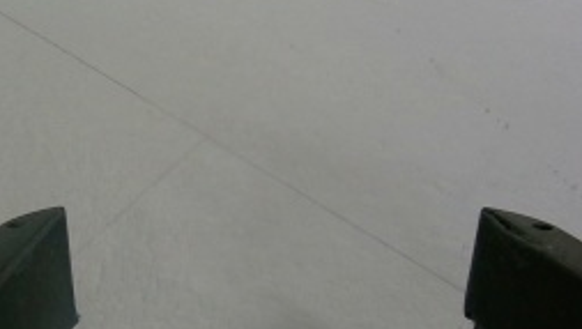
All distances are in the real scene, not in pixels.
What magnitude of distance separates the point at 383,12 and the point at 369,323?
0.15 m

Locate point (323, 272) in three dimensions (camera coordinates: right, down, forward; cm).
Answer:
(0.9, 3.3, 15.2)

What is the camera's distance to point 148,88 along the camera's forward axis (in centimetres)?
19.6

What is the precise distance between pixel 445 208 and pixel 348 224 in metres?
0.03

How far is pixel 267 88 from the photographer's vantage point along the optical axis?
0.20 m

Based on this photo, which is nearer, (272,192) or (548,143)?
(272,192)

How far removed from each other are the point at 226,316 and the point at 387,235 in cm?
5.8

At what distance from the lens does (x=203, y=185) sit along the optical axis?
168mm

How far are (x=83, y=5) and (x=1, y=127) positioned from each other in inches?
3.11

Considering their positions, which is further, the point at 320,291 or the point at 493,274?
the point at 320,291

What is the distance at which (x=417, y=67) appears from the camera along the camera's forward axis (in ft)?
0.70

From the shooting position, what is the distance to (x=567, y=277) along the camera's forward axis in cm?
7.7

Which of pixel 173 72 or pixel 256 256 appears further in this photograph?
pixel 173 72

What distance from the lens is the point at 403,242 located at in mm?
162

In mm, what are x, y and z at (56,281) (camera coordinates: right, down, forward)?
(-42, 21, 84)

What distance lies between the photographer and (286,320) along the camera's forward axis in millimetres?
141

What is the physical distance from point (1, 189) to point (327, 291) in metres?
0.11

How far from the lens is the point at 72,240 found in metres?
0.15

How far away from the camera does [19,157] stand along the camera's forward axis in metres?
0.17

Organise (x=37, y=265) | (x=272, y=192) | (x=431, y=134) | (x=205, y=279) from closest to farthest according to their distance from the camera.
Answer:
(x=37, y=265) → (x=205, y=279) → (x=272, y=192) → (x=431, y=134)

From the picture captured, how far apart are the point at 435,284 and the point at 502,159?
0.192ft

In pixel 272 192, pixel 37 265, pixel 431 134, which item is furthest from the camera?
pixel 431 134

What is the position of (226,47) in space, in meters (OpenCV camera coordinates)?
(-0.028, -0.049, 0.214)
